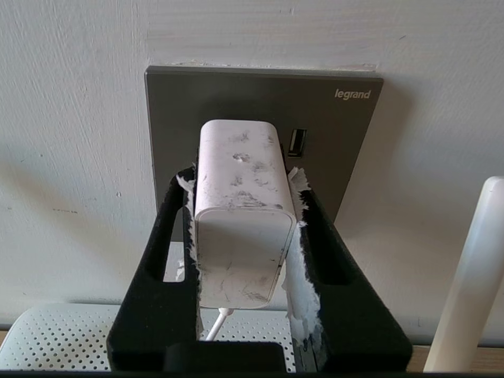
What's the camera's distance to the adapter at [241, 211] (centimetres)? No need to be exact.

10

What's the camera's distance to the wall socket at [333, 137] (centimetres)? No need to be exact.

15

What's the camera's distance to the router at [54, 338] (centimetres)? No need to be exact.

21

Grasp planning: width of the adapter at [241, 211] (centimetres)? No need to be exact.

3

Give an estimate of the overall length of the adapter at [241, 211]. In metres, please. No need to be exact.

0.07

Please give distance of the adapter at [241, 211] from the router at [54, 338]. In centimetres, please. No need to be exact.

18

